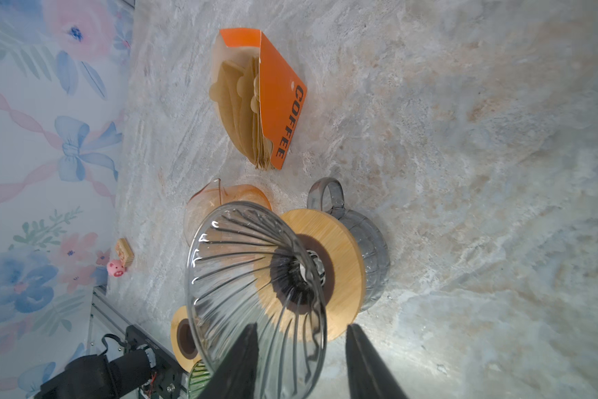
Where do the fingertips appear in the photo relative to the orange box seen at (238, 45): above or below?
below

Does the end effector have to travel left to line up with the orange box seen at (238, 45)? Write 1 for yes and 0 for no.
1

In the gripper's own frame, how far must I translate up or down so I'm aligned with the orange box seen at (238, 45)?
up by 11.8 cm

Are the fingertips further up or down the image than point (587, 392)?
up

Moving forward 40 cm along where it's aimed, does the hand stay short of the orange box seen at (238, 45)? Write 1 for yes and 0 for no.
0

